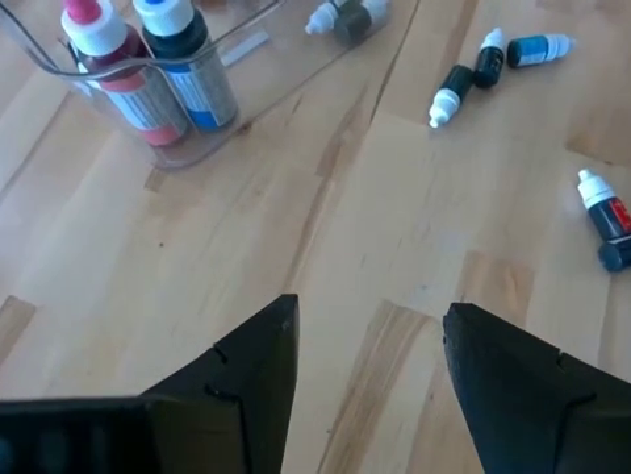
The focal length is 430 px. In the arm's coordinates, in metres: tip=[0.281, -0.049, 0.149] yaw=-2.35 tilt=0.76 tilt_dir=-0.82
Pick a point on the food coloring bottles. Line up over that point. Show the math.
Food coloring bottles: at (609, 216)
Going straight down, the gripper lands at: (348, 377)
Gap right in the image ≈ 0.158 m
Gap up in the image ≈ 0.090 m
Image right, in the arm's axes = (cos(yaw), sin(yaw)) = (cos(-2.35), sin(-2.35)) = (-0.703, -0.711)
Image up, in the arm's axes = (-sin(yaw), cos(yaw)) = (0.711, -0.703)
Move = gap right · image right + gap up · image up = 0.158 · (-0.703, -0.711) + 0.090 · (0.711, -0.703) = (-0.047, -0.176) m
Target = tip + move = (0.281, -0.049) + (-0.047, -0.176) = (0.234, -0.225) m
Length of the move = √((-0.047)² + (-0.176)²) = 0.182 m
Lined up before the move (within 0.02 m)? 0.182 ≥ 0.02, so no
